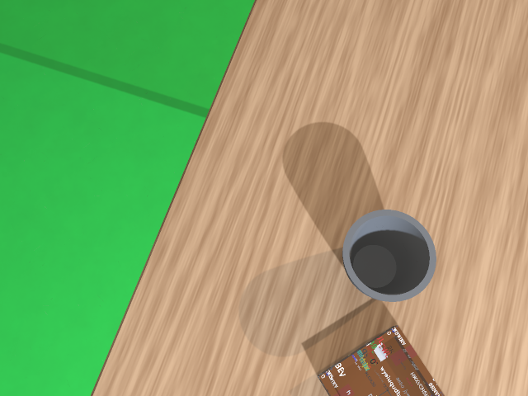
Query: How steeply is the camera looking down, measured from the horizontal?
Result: 73 degrees
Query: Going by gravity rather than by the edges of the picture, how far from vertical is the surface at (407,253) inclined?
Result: 14 degrees
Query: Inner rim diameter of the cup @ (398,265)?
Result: 5 centimetres
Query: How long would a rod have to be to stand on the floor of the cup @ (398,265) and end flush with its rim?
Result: 4 centimetres
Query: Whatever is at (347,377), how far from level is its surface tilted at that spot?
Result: 0 degrees
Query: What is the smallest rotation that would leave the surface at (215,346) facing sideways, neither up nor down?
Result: 90 degrees
